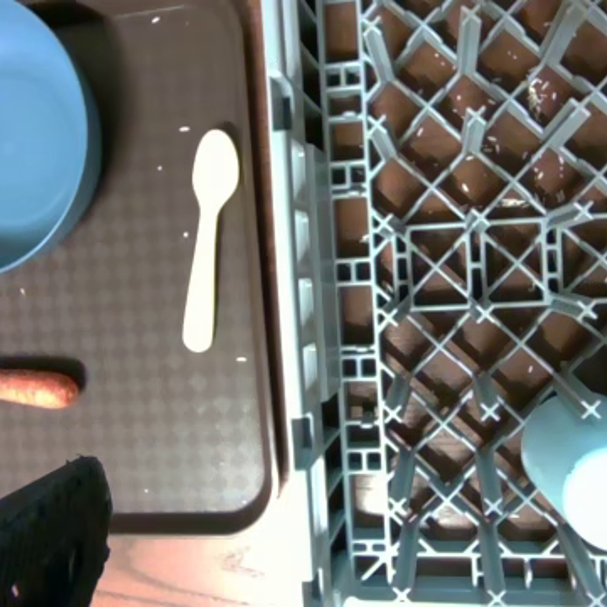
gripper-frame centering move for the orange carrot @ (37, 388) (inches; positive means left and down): [+9.9, +6.3]
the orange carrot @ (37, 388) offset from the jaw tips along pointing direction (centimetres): 27.2
